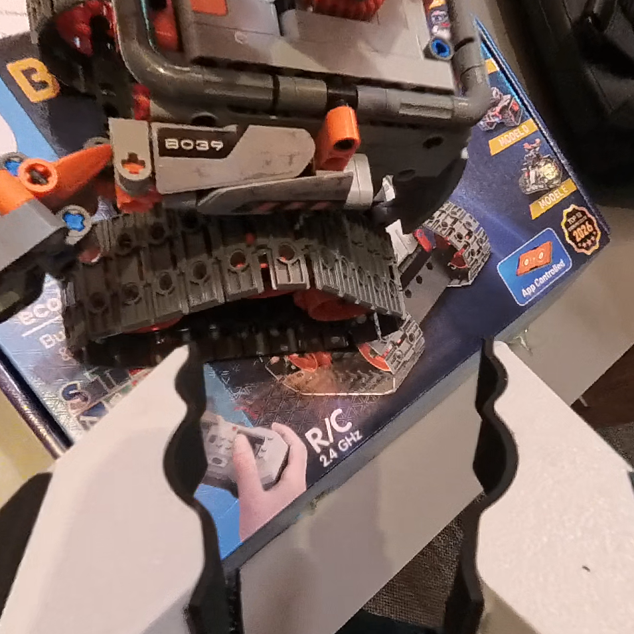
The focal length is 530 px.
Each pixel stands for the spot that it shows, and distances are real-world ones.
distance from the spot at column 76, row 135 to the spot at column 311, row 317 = 0.130m
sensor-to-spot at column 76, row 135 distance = 0.238m
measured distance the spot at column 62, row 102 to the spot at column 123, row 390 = 0.122m
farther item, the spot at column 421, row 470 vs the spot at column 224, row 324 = the spot at column 421, row 470
